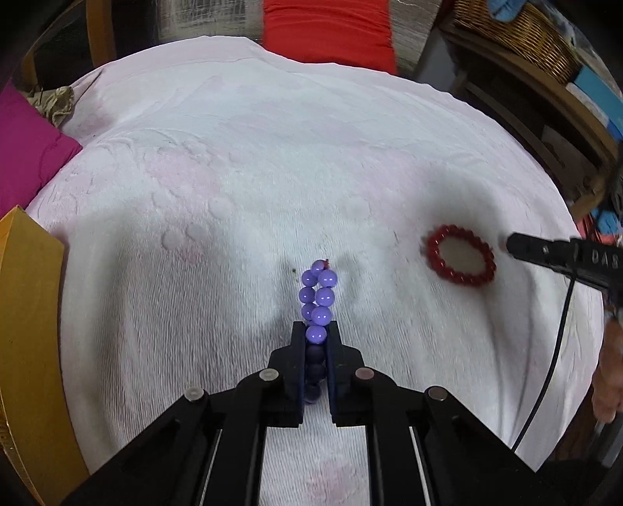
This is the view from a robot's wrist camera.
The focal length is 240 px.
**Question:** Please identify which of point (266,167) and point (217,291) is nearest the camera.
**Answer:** Point (217,291).

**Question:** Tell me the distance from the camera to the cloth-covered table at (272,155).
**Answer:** About 0.182 m.

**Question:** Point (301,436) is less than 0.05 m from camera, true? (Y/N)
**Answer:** N.

